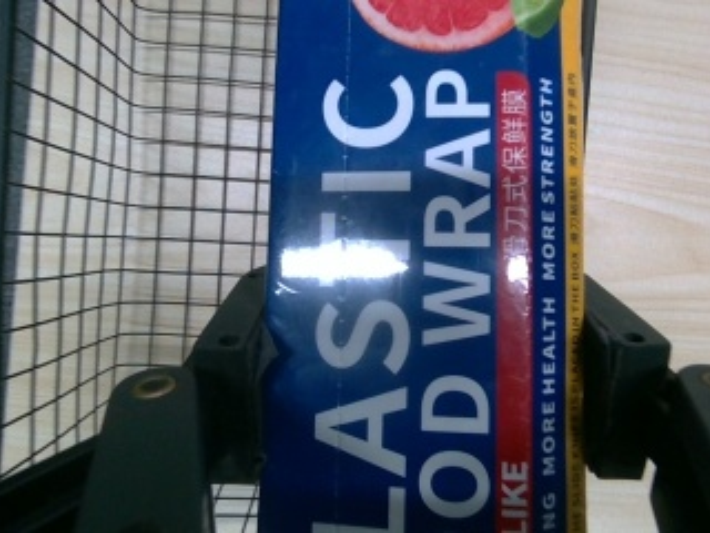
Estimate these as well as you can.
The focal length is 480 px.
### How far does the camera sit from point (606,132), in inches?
8.1 inches

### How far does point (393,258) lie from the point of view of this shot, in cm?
7.7 centimeters

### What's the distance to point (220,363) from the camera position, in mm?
72 millimeters

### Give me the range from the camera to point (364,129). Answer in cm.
7.8 centimeters

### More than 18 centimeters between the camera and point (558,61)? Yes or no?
No

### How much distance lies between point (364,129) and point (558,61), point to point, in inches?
1.3 inches

